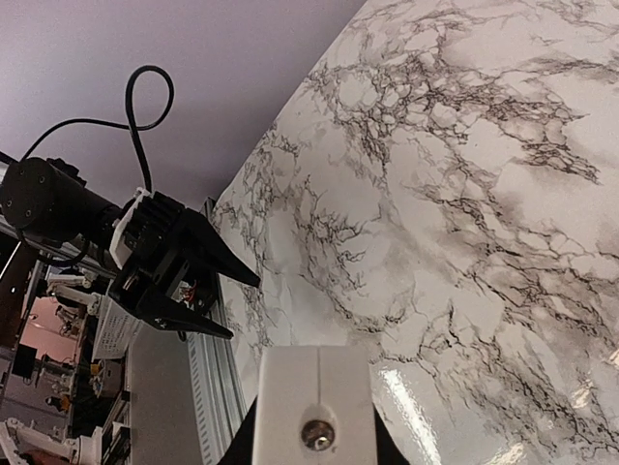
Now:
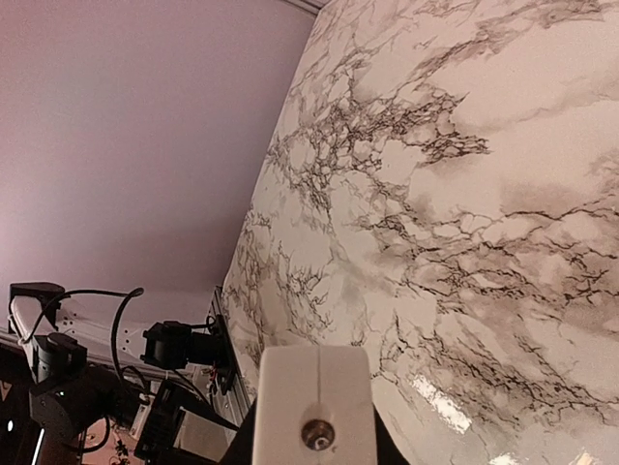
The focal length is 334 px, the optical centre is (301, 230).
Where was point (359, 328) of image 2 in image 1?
[400, 304]
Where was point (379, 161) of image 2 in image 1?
[465, 135]
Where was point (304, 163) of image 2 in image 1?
[359, 102]
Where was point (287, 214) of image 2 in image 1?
[324, 149]
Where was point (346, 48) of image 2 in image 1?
[440, 4]
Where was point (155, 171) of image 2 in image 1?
[180, 61]
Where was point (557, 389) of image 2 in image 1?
[599, 430]
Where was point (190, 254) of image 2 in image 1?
[191, 157]
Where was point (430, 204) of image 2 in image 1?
[521, 206]
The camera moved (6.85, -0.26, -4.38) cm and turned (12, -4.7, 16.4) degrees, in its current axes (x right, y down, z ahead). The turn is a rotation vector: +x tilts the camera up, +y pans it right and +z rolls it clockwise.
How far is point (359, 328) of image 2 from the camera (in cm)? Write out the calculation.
Same point in image 1: (400, 304)
Lens distortion: small
With the camera's turn undone = (400, 304) rotated by (-12, 4.7, -16.4) degrees = (467, 346)
Shift in x = 467 - 359 = 108 px
Pixels from centre = 467 - 301 = 166 px
Depth = (focal length * move right - pixels from centre * move ahead) / shift = (334 * 6.85 - 166 * (-4.38)) / 108 = (2287.9 - (-727.08)) / 108 = 3014.98 / 108 = 27.9 cm
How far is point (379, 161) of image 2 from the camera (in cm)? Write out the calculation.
Same point in image 1: (465, 135)
Lens distortion: too large to triangulate
Depth: about 30.6 cm
